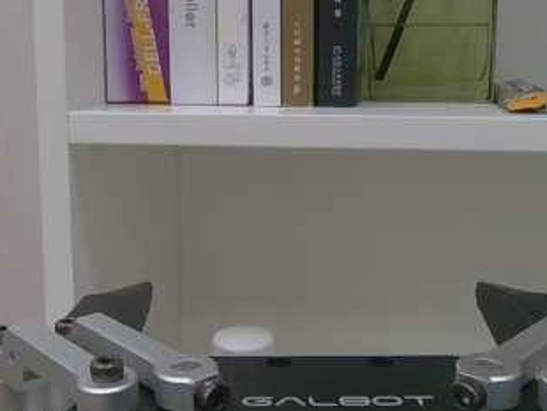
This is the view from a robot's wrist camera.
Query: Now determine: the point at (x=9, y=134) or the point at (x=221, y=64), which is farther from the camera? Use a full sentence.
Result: Ranking the point at (x=9, y=134) and the point at (x=221, y=64) by depth, the farther comes out as the point at (x=9, y=134).
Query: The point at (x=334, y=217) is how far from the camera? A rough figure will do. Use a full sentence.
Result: The distance from the camera to the point at (x=334, y=217) is 63 centimeters.
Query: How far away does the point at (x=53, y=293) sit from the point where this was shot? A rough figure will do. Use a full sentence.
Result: Seen from the camera, the point at (x=53, y=293) lies at a depth of 41 centimeters.
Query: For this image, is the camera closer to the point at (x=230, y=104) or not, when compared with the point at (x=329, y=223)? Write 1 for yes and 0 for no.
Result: 1
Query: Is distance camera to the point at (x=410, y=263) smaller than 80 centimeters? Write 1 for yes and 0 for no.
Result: 1
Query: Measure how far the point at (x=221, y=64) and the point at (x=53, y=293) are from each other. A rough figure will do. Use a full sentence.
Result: The real-world distance between the point at (x=221, y=64) and the point at (x=53, y=293) is approximately 17 centimeters.
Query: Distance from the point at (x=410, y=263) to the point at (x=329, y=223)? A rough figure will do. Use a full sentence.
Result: A string stretched from the point at (x=329, y=223) to the point at (x=410, y=263) would measure 8 centimeters.
